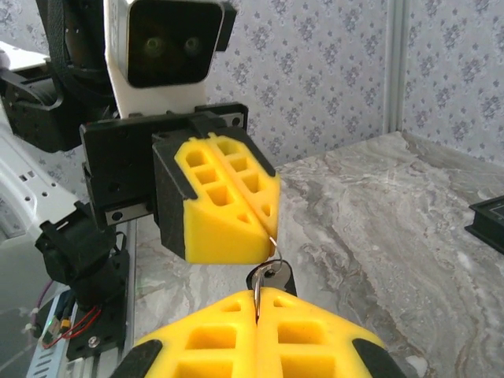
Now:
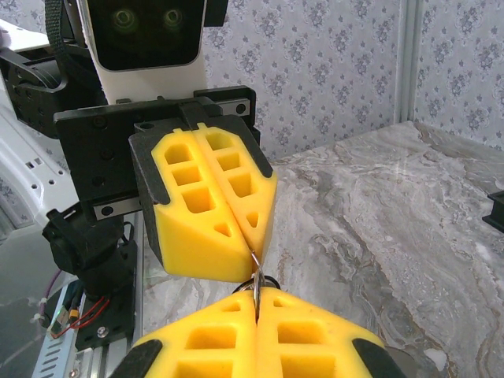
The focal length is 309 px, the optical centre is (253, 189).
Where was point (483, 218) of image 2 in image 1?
[465, 228]
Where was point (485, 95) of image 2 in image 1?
[469, 108]
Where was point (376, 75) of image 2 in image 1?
[365, 87]
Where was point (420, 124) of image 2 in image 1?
[408, 134]
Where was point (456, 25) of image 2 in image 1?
[440, 41]
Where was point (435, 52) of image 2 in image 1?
[421, 65]
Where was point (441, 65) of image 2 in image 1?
[427, 78]
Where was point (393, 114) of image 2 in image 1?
[382, 124]
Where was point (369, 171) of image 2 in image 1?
[358, 181]
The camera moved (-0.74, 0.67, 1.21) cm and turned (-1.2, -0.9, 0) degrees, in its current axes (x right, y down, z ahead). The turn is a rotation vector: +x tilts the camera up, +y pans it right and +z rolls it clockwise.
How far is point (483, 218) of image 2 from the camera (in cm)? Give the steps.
In image 1: (465, 228)
Lens distortion: small
Without the rotation = (465, 228) rotated by (1.2, 0.9, 0) degrees = (472, 222)
Disparity in x = 472 - 483 = -11 px
Pixels from centre = 472 - 253 = 219 px
Depth = (focal length * move right - pixels from centre * move ahead) / disparity = (309 * (-0.74) - 219 * 1.21) / (-11) = (-228.66 - 264.99) / (-11) = -493.65 / (-11) = 44.9 cm
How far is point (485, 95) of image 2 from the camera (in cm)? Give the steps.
In image 1: (469, 108)
Lens distortion: small
Without the rotation = (469, 108) rotated by (1.2, 0.9, 0) degrees = (478, 100)
Disparity in x = 478 - 485 = -7 px, too small to triangulate
Estimated depth: about 63.6 cm
